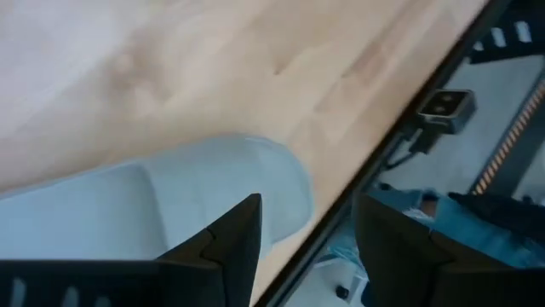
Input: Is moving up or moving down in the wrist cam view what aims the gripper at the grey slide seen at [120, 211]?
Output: Down
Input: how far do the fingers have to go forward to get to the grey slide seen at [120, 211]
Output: 68 millimeters
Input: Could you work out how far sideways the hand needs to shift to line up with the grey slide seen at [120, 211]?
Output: Left 117 millimeters
